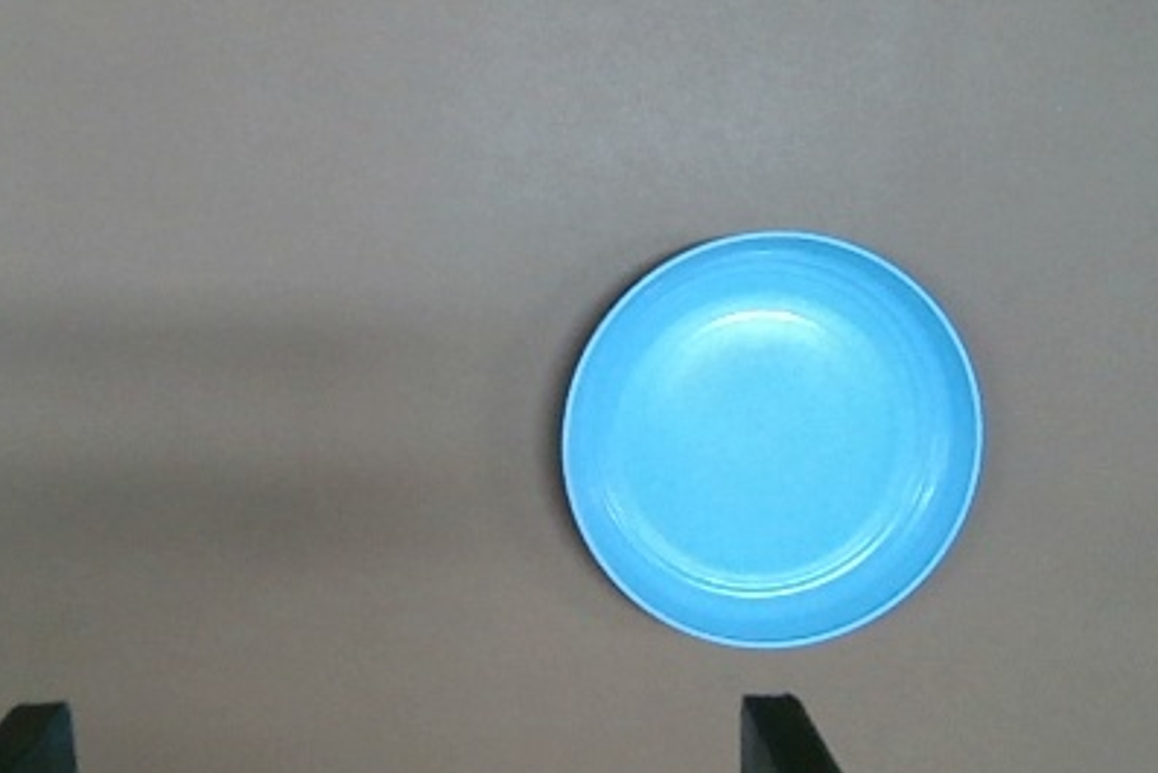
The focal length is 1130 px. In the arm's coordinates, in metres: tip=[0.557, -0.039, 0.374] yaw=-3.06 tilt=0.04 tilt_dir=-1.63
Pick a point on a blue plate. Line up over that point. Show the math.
Blue plate: at (774, 421)
Going straight down, the gripper lands at: (451, 364)
Error right in the image ~ 0.155 m
Error up in the image ~ -0.030 m
Image right, in the arm's axes = (cos(yaw), sin(yaw)) = (cos(-3.06), sin(-3.06)) = (-0.997, -0.082)
Image up, in the arm's axes = (-sin(yaw), cos(yaw)) = (0.082, -0.997)
Move = error right * image right + error up * image up = 0.155 * (-0.997, -0.082) + (-0.030) * (0.082, -0.997) = (-0.157, 0.017) m
Goal = tip + move = (0.557, -0.039) + (-0.157, 0.017) = (0.400, -0.022) m
Length of the move = sqrt((-0.157)**2 + 0.017**2) = 0.158 m
Already lined up (within 0.02 m)? 0.158 >= 0.02, so no
